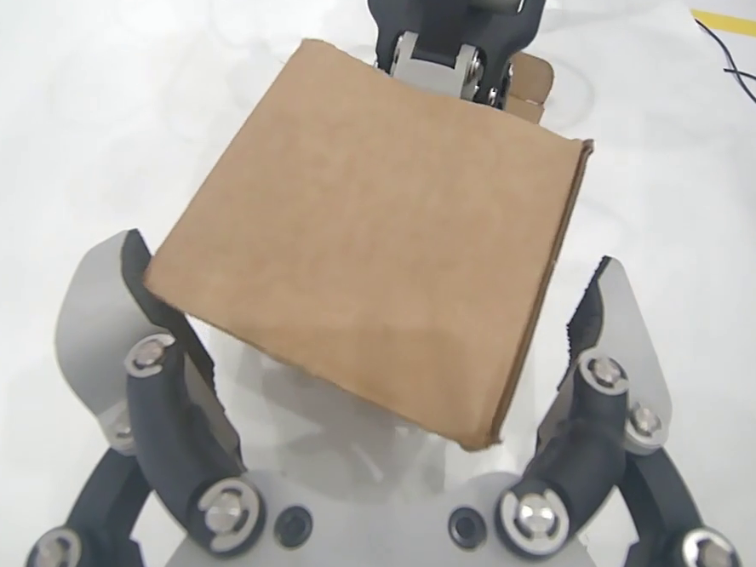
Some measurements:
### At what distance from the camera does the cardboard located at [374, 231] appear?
The cardboard located at [374, 231] sits about 9.7 cm away.

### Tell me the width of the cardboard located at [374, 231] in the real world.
Close to 8.8 cm.

